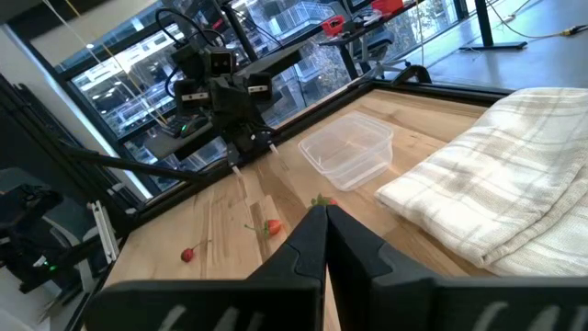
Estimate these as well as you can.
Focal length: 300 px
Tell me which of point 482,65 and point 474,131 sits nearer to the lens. Point 474,131
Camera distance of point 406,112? 0.58 m
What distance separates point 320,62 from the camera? 3.47 m
